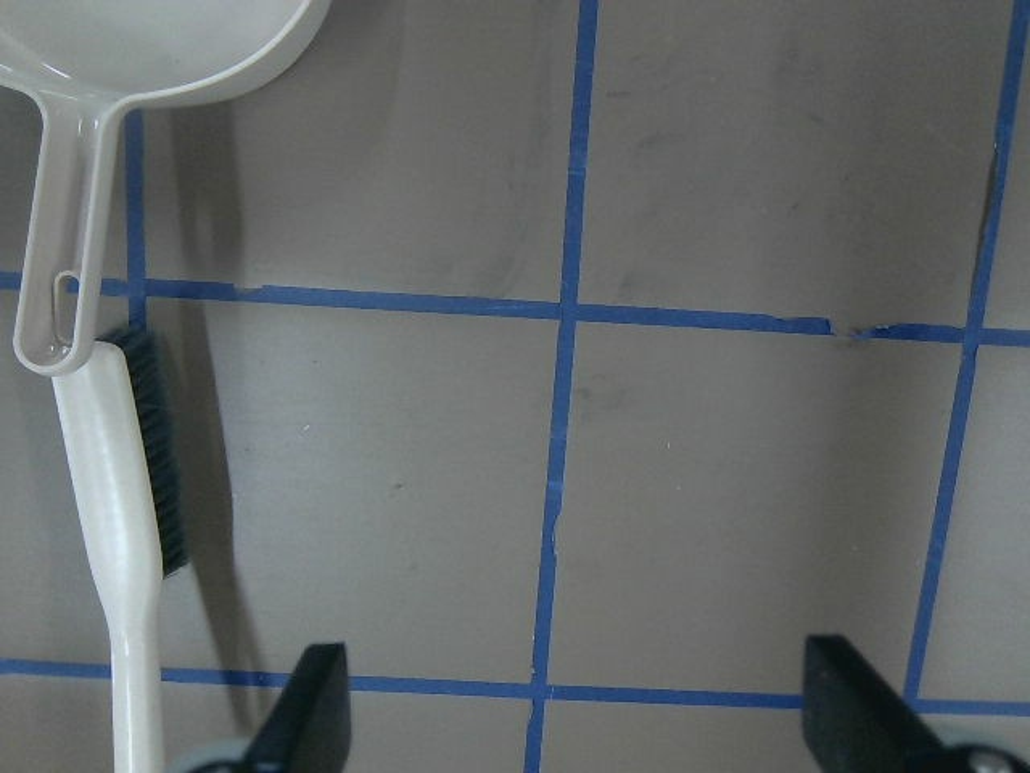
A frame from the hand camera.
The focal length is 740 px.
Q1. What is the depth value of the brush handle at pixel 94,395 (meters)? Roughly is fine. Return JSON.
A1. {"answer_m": 0.37}

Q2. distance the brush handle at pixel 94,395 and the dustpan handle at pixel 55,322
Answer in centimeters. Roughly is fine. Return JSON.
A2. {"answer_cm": 4}

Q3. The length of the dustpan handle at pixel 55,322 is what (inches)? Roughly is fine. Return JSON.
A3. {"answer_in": 5}

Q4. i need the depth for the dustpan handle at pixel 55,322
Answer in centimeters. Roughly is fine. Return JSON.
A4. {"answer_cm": 35}

